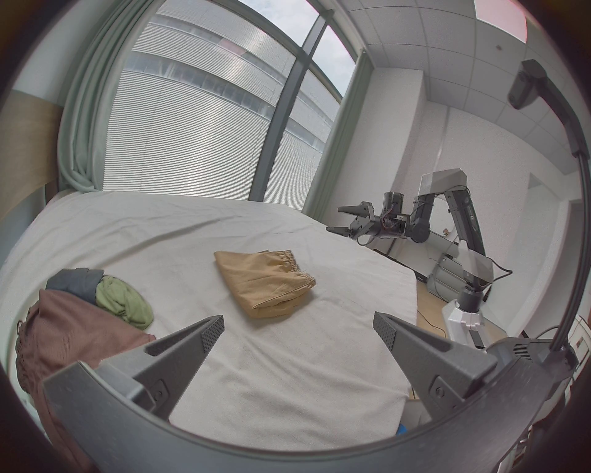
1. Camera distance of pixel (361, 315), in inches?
17.4 inches or so.
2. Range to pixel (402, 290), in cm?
68.5 centimeters.
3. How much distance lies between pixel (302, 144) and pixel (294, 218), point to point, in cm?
Around 94.0 centimeters, point to point.
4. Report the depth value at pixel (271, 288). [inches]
Around 15.1 inches.
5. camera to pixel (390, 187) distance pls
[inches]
Maybe 69.9 inches.
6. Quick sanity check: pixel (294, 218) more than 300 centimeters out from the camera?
no
